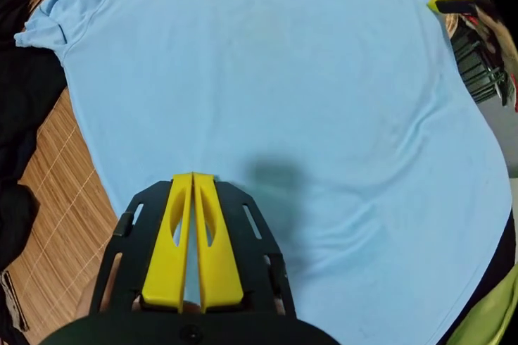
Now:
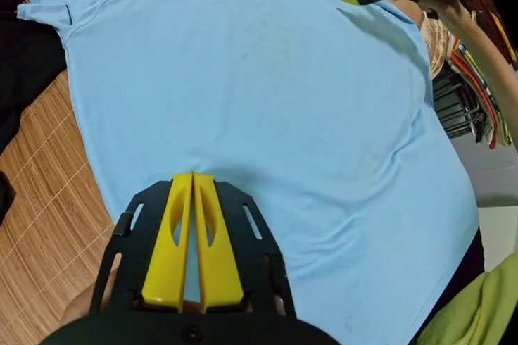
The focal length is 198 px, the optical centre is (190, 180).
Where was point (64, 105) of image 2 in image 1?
[70, 119]
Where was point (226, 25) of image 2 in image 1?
[210, 13]
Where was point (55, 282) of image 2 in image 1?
[78, 280]
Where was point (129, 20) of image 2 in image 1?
[116, 27]
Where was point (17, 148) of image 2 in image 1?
[36, 164]
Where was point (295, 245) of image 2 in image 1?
[305, 240]
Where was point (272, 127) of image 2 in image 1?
[268, 112]
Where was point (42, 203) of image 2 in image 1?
[62, 211]
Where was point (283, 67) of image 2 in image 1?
[276, 45]
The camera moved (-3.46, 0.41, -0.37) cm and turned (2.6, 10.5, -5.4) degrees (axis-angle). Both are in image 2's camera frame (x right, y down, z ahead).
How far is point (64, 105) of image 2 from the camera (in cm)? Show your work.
In image 1: (70, 119)
Lens distortion: too large to triangulate
Estimated depth ≈ 19.7 cm
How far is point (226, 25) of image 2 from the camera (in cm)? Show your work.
In image 1: (210, 13)
Lens distortion: too large to triangulate
Estimated depth ≈ 18.5 cm
